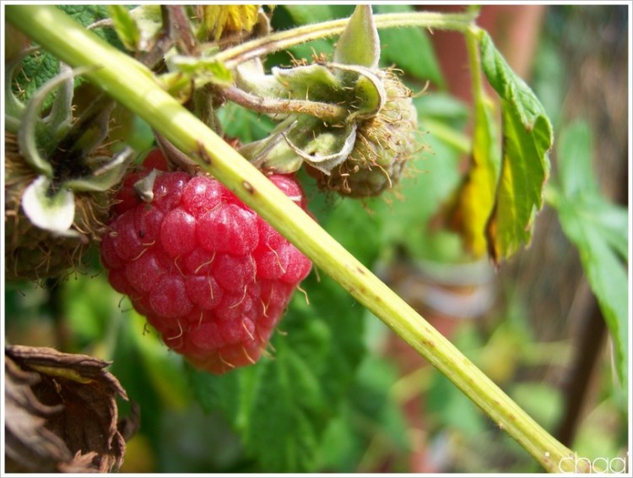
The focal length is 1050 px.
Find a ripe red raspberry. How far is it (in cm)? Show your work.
Location: (202, 266)
Edge pixels: (123, 188), (272, 332)
Apparent size = sqrt((272 - 123)**2 + (332 - 188)**2) = 207 px
Physical size ~ 2.0 cm
Distance = focal length * physical size / apparent size = 1050 * 2.0 / 207 = 10.1 cm
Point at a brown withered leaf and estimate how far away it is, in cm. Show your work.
Location: (62, 413)
Edge pixels: (5, 347), (116, 469)
Apparent size = sqrt((116 - 5)**2 + (469 - 347)**2) = 165 px
Physical size ~ 1.5 cm
Distance = focal length * physical size / apparent size = 1050 * 1.5 / 165 = 9.5 cm
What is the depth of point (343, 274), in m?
0.09
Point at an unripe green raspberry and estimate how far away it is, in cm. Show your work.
Location: (377, 148)
Edge pixels: (345, 195), (409, 90)
Apparent size = sqrt((409 - 345)**2 + (195 - 90)**2) = 123 px
Physical size ~ 1.3 cm
Distance = focal length * physical size / apparent size = 1050 * 1.3 / 123 = 11.1 cm
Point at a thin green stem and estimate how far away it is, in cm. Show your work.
Location: (280, 216)
Edge pixels: (10, 5), (571, 465)
Apparent size = sqrt((571 - 10)**2 + (465 - 5)**2) = 725 px
Physical size ~ 6.0 cm
Distance = focal length * physical size / apparent size = 1050 * 6.0 / 725 = 8.7 cm
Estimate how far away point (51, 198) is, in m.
0.09
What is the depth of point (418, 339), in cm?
9.0
